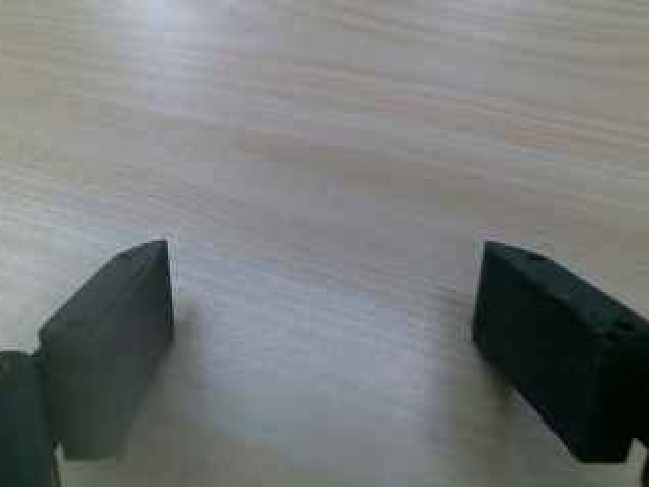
In this image, the depth of the spot at pixel <136, 370> is roughly 0.072 m.
Relative to the camera, the spot at pixel <495, 388> sits at a depth of 0.102 m.
Taking depth into account, the spot at pixel <581, 382> and the spot at pixel <104, 110> are 0.141 m apart.
Looking through the camera, the spot at pixel <104, 110> is about 0.134 m away.
The distance from the camera to the spot at pixel <581, 382> is 0.066 m.
The range from the camera to the spot at pixel <522, 80> is 0.153 m.
